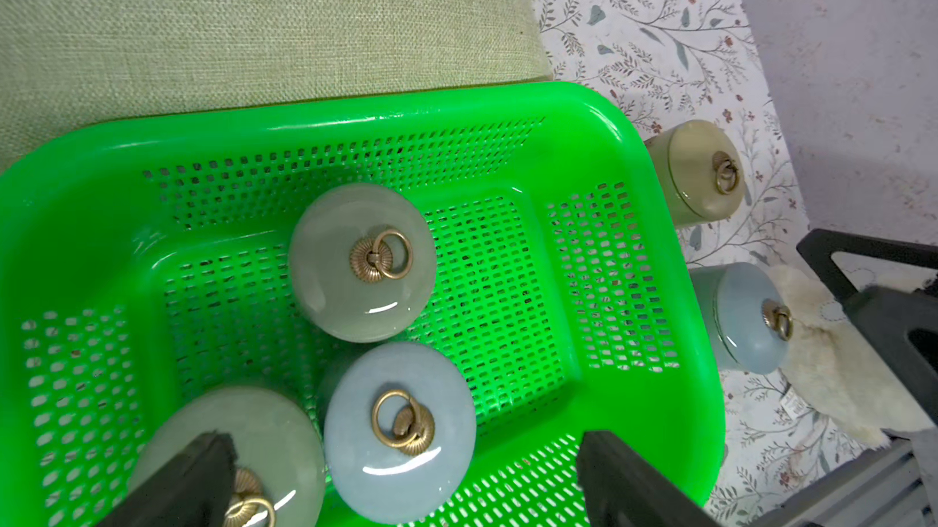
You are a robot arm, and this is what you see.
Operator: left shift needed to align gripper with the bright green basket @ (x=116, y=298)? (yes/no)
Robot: Yes
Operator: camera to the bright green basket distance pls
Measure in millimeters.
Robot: 218
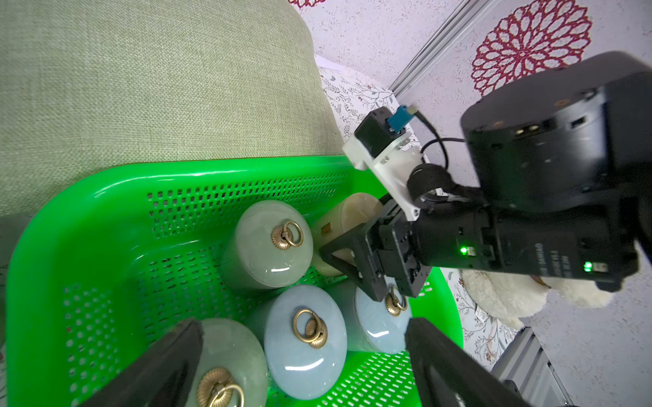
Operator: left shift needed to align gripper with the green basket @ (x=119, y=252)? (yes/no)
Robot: Yes
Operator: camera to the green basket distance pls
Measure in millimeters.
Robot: 205
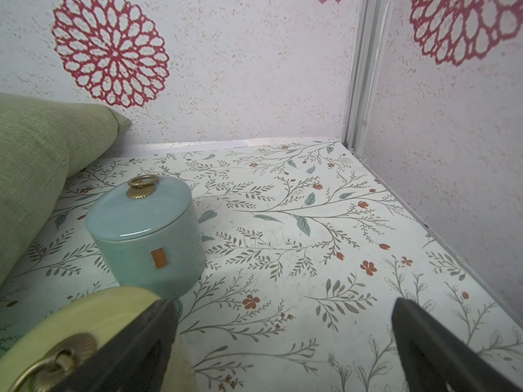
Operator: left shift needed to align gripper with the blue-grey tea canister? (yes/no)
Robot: Yes
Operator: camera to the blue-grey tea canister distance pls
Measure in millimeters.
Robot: 182
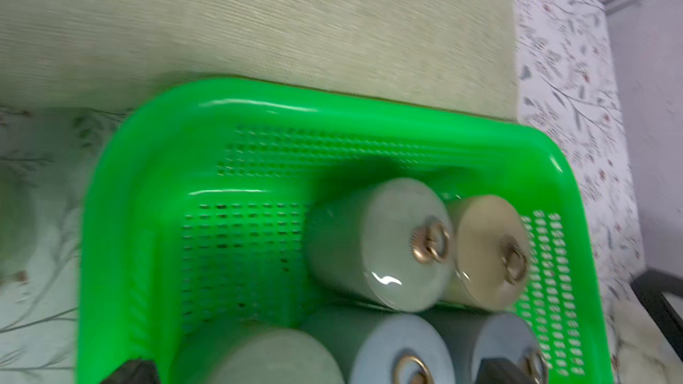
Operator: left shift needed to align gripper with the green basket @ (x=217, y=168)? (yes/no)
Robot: Yes
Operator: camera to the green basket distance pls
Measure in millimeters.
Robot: 236
